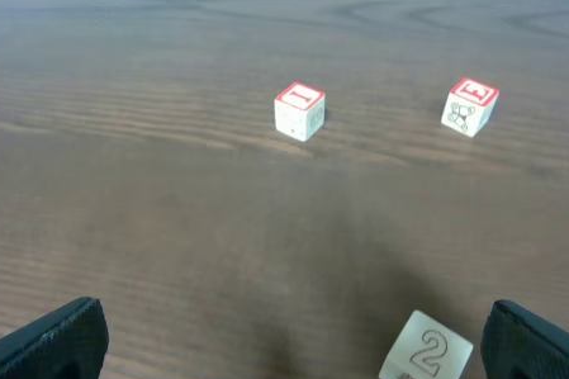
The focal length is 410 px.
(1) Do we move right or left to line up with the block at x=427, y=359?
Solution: With the gripper as reference, the block at x=427, y=359 sits to the right.
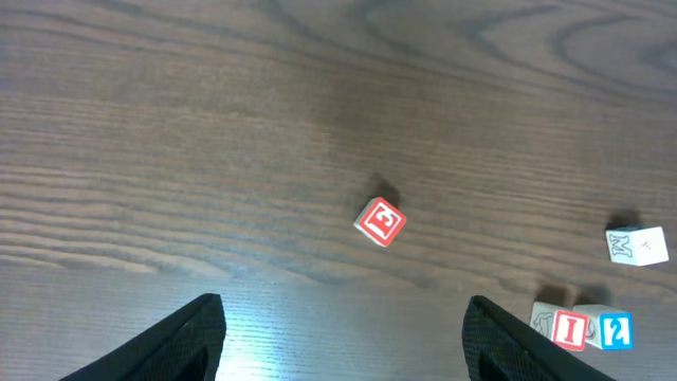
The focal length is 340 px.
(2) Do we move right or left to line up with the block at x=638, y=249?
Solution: With the gripper as reference, the block at x=638, y=249 sits to the right.
